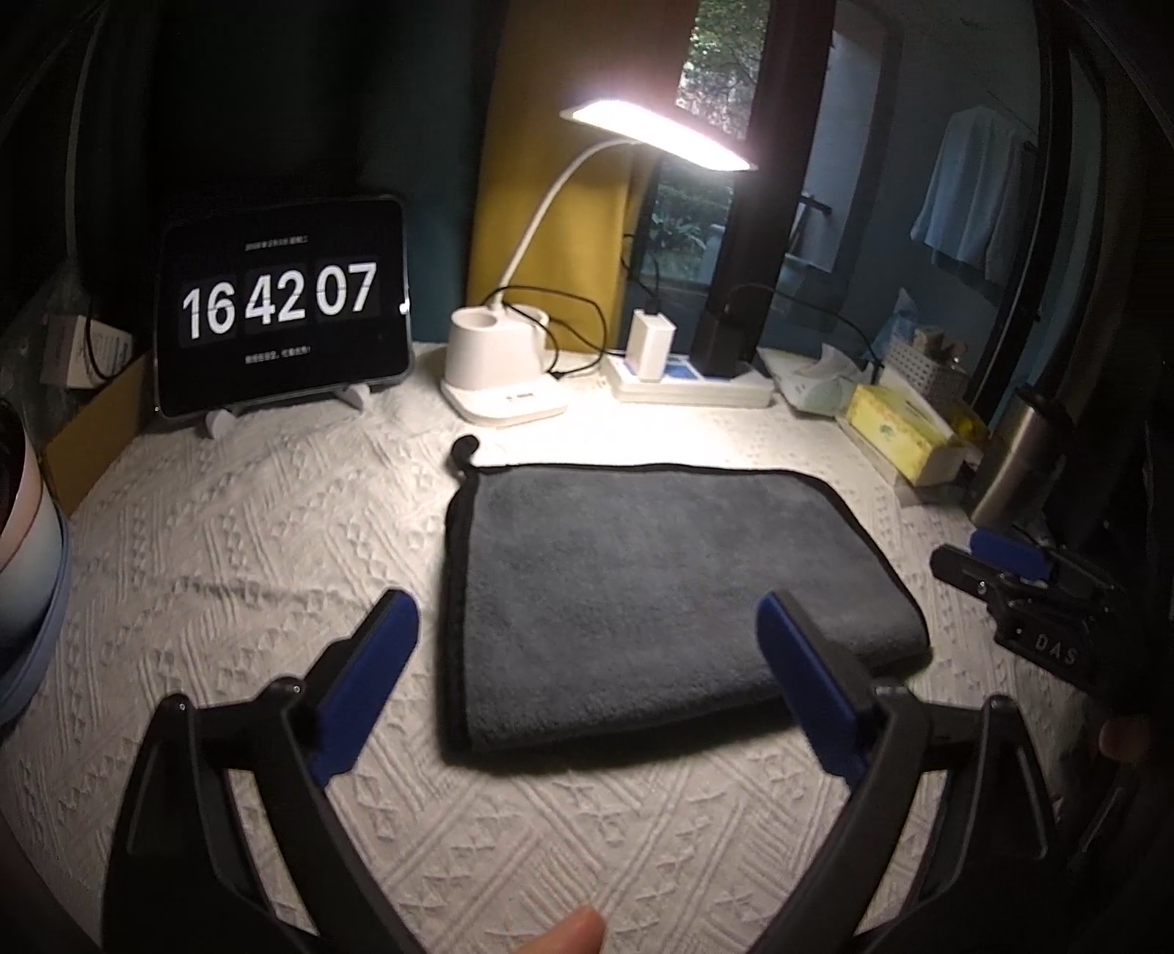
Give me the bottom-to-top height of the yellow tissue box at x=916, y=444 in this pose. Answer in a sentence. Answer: In this pose, the height of the yellow tissue box at x=916, y=444 is 8.0 centimetres.
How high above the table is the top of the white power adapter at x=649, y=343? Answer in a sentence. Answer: The top of the white power adapter at x=649, y=343 is 7.8 centimetres above the table.
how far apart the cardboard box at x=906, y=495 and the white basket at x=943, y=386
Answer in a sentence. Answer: The vector from the cardboard box at x=906, y=495 to the white basket at x=943, y=386 has a length of 22.3 centimetres.
